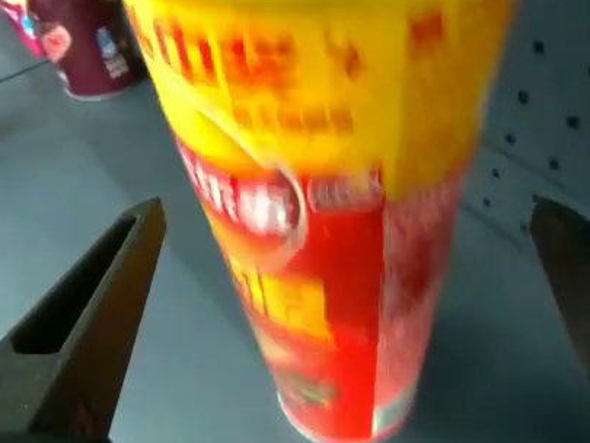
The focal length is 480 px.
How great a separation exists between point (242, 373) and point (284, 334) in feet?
0.405

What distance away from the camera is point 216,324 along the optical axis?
0.843 ft

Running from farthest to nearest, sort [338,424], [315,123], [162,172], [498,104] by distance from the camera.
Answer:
[162,172], [498,104], [338,424], [315,123]

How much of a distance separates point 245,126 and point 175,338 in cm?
20.4

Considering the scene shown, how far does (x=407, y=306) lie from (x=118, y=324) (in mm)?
67

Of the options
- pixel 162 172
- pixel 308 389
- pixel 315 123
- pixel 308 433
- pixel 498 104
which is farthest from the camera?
pixel 162 172

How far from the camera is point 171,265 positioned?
0.284 metres

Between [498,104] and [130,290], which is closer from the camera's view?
[130,290]

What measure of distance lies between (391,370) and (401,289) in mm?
45

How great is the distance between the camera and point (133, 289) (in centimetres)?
10.6

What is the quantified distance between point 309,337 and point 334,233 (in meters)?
0.041

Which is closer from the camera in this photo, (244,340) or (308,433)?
(308,433)

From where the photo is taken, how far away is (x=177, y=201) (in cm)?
31.8

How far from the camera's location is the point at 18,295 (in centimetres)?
27.9

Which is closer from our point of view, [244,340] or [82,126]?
[244,340]

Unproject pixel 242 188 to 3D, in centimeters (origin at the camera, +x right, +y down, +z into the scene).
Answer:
(-0.9, -0.6, 8.4)

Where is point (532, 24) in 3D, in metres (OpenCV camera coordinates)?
(0.104, -0.086, 0.208)

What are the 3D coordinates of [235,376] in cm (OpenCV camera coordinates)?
(-2.9, 7.7, 23.7)

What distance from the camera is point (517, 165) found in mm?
250

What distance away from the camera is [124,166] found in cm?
34.4

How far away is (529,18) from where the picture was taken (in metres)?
0.207

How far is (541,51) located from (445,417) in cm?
17.1

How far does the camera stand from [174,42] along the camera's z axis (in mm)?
66
